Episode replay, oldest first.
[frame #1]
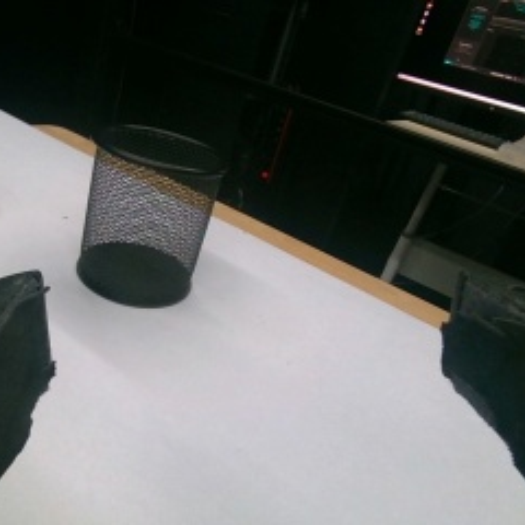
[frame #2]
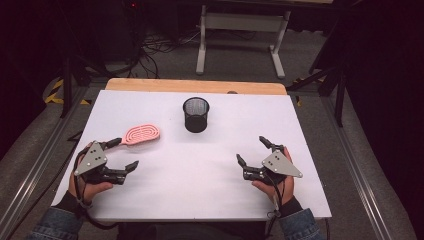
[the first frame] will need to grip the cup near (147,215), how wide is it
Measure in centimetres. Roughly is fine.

8

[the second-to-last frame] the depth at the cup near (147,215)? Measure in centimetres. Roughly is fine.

29

